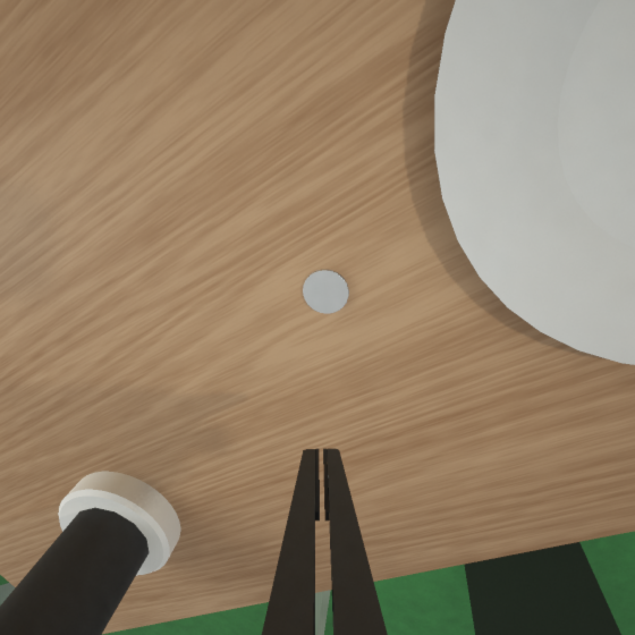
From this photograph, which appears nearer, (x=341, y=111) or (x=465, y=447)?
(x=341, y=111)

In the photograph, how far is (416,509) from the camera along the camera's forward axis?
0.257 meters

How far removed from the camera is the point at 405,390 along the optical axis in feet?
0.728

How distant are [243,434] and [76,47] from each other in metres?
0.221

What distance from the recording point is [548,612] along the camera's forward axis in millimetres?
1248

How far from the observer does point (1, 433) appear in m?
0.301

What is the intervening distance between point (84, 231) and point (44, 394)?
0.427 feet

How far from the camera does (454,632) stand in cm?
177.7

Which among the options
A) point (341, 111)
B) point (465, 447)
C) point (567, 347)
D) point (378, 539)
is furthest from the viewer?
point (378, 539)

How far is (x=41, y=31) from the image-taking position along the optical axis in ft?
0.589

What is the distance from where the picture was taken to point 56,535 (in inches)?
13.54

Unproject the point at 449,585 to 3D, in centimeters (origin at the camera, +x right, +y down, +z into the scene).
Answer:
(55.1, 111.8, 165.9)

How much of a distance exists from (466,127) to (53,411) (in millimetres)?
308

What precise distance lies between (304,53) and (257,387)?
0.562ft

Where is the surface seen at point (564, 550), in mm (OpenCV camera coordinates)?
(852, 805, 1375)

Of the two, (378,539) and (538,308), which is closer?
(538,308)

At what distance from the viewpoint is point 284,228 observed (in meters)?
0.197
